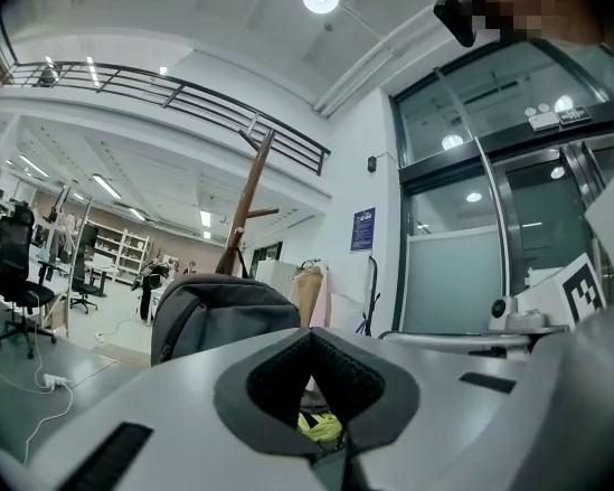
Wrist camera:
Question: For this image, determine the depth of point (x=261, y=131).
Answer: 2.32 meters

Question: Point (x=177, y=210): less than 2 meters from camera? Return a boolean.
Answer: False

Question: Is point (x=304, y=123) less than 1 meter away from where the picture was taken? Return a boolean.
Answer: False

